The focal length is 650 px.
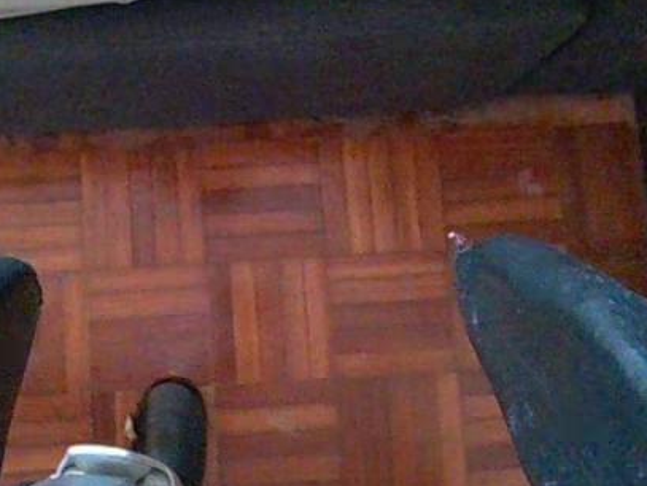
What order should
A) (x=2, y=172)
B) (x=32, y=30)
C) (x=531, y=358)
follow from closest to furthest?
(x=531, y=358) → (x=32, y=30) → (x=2, y=172)

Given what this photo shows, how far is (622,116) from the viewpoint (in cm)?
72.5

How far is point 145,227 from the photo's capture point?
0.66 metres

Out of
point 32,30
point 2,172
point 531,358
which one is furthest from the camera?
point 2,172

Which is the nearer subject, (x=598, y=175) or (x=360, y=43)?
(x=360, y=43)

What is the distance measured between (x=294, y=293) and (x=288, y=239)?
5.7 cm

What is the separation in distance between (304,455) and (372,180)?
29.4 centimetres

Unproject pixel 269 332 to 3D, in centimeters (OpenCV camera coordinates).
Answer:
(-5.7, 9.3, 66.3)

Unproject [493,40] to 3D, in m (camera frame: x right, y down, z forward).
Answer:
(0.129, -0.156, 0.503)

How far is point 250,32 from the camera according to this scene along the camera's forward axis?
44.9 cm

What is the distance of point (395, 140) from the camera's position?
696mm

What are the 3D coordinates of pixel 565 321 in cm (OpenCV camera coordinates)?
(2.7, 0.9, 7.6)

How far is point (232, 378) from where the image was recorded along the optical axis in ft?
2.16

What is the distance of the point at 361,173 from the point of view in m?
0.69

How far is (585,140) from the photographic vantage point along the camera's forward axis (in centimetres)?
71.8

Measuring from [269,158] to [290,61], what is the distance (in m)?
0.19

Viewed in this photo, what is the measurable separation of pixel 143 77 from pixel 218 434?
368mm

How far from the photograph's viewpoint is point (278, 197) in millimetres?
676

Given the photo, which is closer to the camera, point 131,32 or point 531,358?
point 531,358

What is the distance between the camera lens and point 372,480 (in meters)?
0.66

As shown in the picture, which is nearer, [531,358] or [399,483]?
[531,358]

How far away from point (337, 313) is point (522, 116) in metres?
0.29

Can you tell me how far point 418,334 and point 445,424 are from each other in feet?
0.31
